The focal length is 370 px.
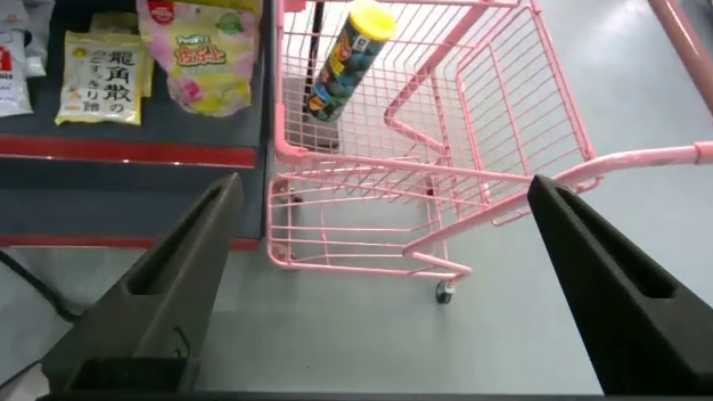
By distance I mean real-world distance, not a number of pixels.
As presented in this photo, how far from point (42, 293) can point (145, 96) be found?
26.01 inches

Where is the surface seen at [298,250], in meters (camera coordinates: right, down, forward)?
(-0.178, 0.153, 1.153)

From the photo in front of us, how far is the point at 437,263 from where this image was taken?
3.029ft

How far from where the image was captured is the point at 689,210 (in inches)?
66.59

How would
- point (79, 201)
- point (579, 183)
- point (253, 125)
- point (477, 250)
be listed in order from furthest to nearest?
point (477, 250) → point (79, 201) → point (253, 125) → point (579, 183)

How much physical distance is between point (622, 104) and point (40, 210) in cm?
242.6

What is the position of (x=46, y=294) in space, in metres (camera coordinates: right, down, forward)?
(-0.802, 0.243, 0.955)

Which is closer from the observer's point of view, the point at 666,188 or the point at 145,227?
the point at 145,227

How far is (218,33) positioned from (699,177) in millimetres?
2221

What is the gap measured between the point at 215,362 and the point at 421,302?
2.075ft

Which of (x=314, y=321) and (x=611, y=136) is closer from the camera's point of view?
(x=314, y=321)

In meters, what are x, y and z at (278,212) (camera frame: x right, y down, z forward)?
(-0.247, 0.038, 1.178)

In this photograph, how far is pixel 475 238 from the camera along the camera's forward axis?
133.0 centimetres

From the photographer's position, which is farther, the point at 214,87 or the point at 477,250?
the point at 477,250

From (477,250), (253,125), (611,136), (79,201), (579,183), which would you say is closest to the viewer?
(579,183)

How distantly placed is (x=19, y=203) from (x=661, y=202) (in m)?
2.335

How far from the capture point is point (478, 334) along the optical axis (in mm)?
1210

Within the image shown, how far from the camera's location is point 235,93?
0.679 m

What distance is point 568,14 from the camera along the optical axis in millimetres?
2116

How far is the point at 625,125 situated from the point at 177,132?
2.042m

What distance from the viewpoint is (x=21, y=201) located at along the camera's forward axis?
3.053 feet

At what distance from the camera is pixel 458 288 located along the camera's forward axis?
125.0cm

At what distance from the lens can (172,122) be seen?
2.245 feet
